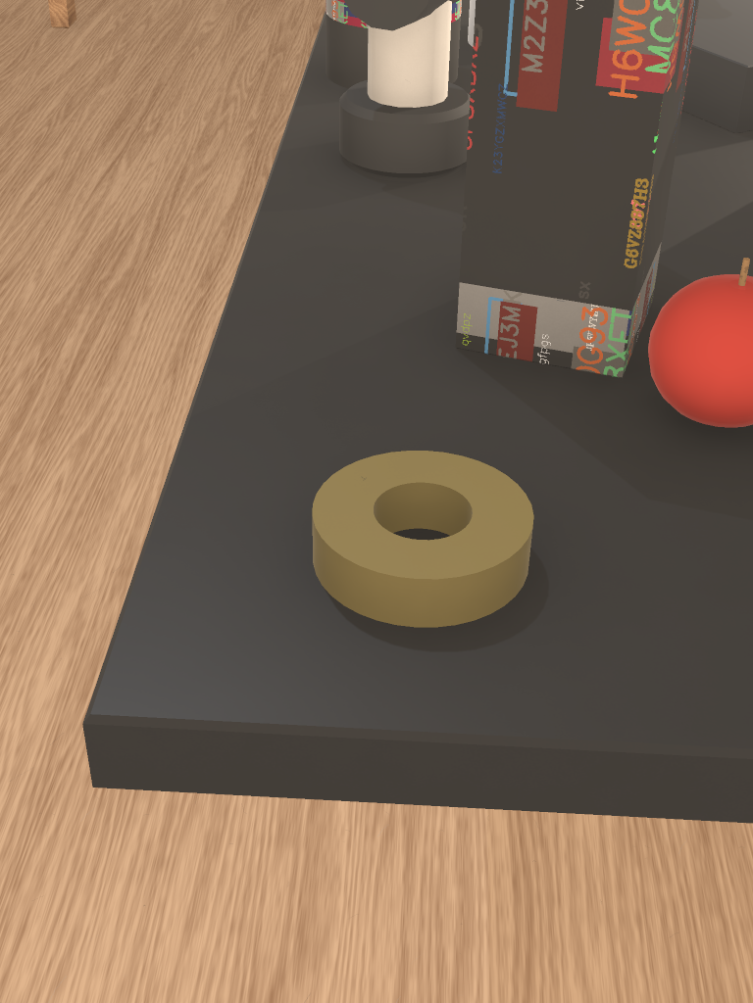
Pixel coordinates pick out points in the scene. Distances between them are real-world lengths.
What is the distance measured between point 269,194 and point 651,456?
11.70 inches

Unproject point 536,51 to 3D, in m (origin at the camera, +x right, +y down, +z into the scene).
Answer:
(0.058, -0.163, 0.466)

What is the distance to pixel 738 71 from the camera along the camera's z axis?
0.756 meters

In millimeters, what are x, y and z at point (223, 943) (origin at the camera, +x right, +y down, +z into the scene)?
(-139, 401, 1167)

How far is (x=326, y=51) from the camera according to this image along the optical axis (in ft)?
2.764

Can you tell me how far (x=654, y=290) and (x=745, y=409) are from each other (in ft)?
0.457

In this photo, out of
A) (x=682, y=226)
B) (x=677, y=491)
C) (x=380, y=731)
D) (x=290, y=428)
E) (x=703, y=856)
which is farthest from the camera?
(x=703, y=856)

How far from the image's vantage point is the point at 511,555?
396 millimetres

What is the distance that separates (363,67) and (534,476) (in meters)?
0.446

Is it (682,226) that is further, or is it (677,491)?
(682,226)

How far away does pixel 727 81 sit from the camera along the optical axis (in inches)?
30.16

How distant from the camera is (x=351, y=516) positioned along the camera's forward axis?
0.412m

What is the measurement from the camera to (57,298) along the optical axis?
2.229 metres

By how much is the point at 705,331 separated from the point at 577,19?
0.120 metres

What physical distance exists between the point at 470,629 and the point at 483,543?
0.027m

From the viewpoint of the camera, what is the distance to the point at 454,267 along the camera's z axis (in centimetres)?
61.1

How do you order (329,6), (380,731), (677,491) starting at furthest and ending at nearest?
(329,6)
(677,491)
(380,731)

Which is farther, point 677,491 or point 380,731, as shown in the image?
point 677,491

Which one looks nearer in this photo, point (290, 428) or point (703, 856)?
point (290, 428)

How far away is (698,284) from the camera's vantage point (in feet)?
1.576

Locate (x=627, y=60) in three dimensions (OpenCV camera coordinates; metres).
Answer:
(0.089, -0.157, 0.457)

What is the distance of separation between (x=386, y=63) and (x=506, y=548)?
0.380 metres

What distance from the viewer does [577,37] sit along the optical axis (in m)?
0.458
